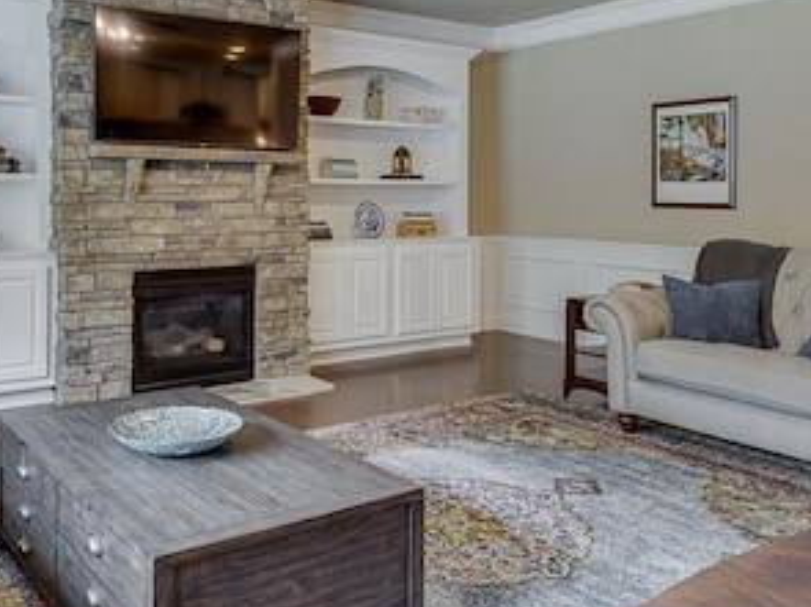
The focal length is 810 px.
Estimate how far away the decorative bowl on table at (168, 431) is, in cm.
241.4
